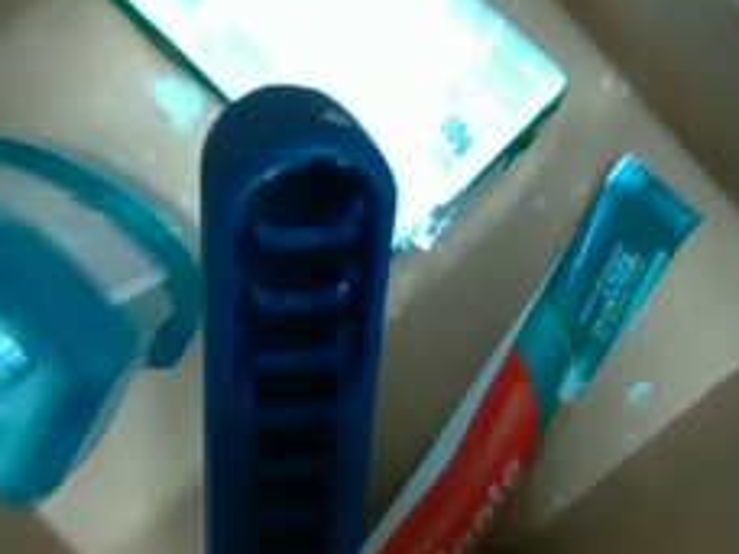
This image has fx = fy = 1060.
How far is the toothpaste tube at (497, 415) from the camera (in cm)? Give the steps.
Physical span ≈ 2.0 cm
Edges: (466, 395), (539, 443)
Span in the image = √((539 − 466)² + (443 − 395)²) = 87 px
Depth = focal length × physical span ÷ span in the image = 1060 × 2.0 ÷ 87 = 24.4 cm
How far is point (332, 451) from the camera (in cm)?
6.5
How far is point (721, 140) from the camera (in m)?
0.222
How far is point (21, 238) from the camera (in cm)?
14.7
